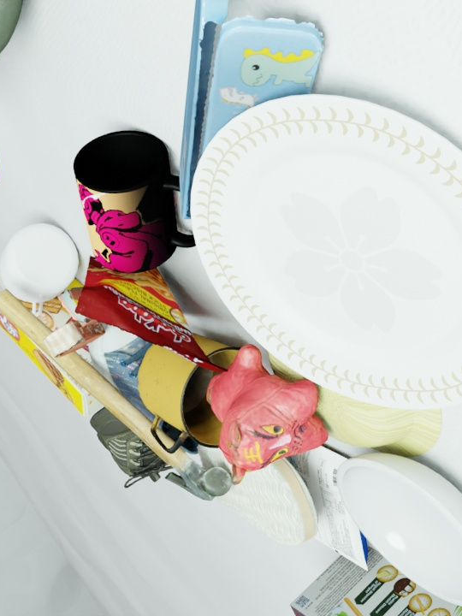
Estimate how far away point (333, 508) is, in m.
0.77
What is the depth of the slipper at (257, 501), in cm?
83.0
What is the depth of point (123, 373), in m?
0.90
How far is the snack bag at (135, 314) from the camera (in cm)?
74.1
